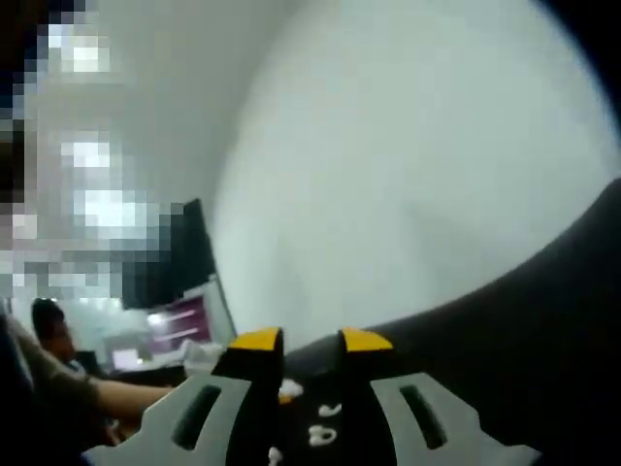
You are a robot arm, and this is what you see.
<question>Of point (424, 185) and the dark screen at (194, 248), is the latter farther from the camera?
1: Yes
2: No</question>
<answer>1</answer>
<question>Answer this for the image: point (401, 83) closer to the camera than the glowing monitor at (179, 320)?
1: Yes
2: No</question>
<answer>1</answer>
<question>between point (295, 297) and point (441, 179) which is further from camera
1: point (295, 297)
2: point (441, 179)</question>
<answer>1</answer>
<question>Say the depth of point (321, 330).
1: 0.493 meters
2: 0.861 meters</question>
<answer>2</answer>
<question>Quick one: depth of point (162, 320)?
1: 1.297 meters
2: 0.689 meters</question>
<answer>2</answer>
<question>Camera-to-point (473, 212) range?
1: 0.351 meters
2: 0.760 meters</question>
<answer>1</answer>
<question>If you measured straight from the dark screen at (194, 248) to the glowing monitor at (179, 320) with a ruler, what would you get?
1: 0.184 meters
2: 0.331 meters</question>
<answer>2</answer>
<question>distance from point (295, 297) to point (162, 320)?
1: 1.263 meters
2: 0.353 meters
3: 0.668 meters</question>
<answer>3</answer>
